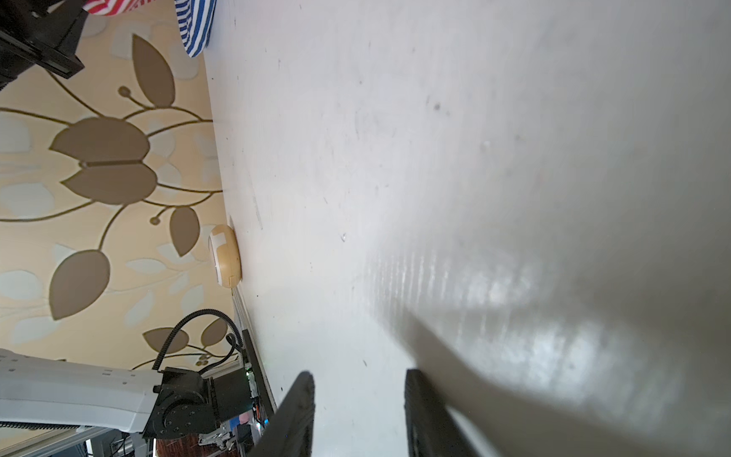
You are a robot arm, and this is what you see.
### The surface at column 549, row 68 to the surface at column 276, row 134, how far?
approximately 16.4 centimetres

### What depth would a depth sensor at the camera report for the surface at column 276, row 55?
approximately 15.6 centimetres

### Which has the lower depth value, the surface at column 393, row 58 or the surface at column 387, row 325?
the surface at column 393, row 58

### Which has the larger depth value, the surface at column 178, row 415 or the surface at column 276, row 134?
the surface at column 178, row 415

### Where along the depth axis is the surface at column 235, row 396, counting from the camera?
approximately 44.0 centimetres

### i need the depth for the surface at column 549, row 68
approximately 4.6 centimetres

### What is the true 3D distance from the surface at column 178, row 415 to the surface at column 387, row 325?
approximately 46.6 centimetres

